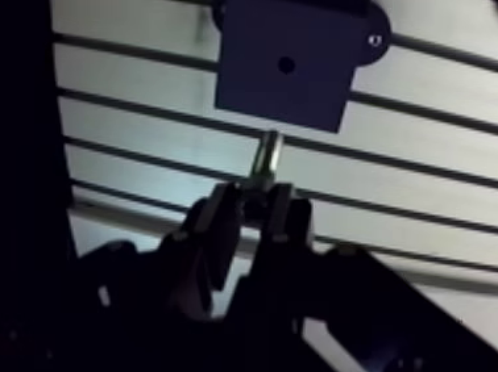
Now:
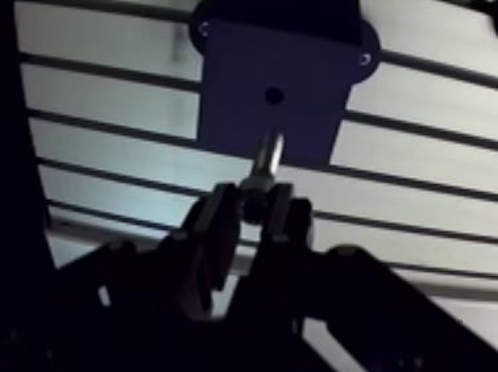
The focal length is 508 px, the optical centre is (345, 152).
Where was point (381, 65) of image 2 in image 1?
[391, 48]
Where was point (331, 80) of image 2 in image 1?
[339, 56]
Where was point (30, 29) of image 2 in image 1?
[64, 10]
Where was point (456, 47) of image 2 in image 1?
[463, 32]
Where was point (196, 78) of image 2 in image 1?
[215, 56]
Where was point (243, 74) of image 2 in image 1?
[258, 43]
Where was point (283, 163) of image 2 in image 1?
[299, 145]
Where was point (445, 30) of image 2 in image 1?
[453, 15]
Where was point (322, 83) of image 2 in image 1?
[331, 53]
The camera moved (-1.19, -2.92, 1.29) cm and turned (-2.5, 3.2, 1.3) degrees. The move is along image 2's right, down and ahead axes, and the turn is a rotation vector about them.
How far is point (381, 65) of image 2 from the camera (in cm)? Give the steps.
Match in image 1: (391, 48)
Lens distortion: small
Without the rotation = (391, 48) rotated by (2.5, -3.2, -1.3) degrees = (360, 24)
Shift in y = 24 - 65 = -41 px
Pixels from centre = 24 - 152 = -128 px
Depth = (focal length × move down - pixels from centre × move ahead) / shift = (508 × (-2.92) - (-128) × 1.29) / (-41) = (-1483.36 - (-165.12)) / (-41) = -1318.24 / (-41) = 32.2 cm
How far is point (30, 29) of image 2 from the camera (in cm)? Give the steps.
Match in image 1: (64, 10)
Lens distortion: too large to triangulate
Estimated depth ≈ 29.2 cm
